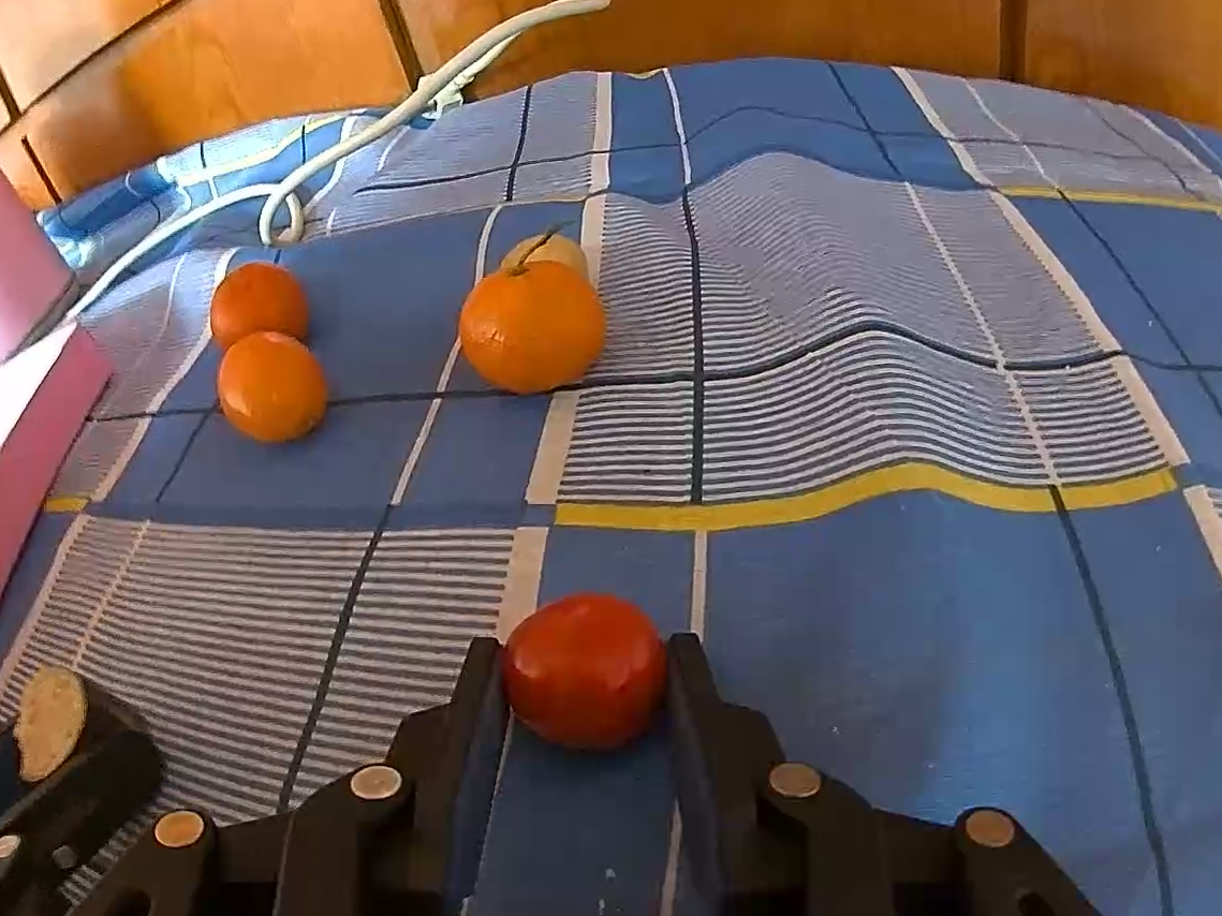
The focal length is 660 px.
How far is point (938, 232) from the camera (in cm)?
20.0
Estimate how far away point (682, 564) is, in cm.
14.0
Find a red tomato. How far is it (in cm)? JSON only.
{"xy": [587, 671], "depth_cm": 10.6}
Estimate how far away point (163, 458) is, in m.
0.205
